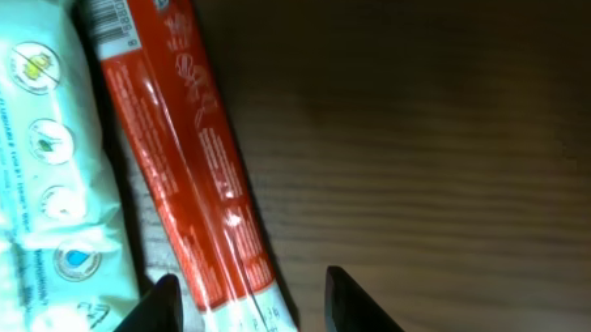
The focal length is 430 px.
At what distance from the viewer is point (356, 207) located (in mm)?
149

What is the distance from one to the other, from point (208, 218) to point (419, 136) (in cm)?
7.5

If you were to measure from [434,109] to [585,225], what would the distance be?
0.255ft

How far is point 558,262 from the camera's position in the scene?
6.82 inches

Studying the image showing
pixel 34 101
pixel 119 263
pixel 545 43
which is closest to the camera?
pixel 34 101

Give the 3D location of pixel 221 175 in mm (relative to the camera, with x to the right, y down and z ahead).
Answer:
(-23, 3, 127)

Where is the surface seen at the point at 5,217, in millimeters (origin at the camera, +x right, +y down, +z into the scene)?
(-79, 14, 107)

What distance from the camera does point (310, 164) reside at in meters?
0.141

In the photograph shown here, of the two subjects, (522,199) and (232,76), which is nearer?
(232,76)

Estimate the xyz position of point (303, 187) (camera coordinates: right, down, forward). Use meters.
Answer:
(0.002, 0.007, 0.143)

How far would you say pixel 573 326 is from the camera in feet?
0.602

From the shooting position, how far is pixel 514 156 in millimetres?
157

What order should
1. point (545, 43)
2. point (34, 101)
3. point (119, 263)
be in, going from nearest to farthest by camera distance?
point (34, 101), point (119, 263), point (545, 43)

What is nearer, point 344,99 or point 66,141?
point 66,141

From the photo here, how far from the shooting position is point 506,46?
0.145m

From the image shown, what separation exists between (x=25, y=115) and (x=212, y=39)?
2.20 inches

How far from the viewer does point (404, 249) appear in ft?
0.517

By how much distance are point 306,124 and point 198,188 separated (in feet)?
0.132

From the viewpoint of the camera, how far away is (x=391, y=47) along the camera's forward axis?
13.7cm

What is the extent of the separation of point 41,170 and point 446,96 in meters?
0.125

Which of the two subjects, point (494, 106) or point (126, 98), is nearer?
point (126, 98)

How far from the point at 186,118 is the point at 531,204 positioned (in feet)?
0.416

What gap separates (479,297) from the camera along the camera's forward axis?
17.0cm
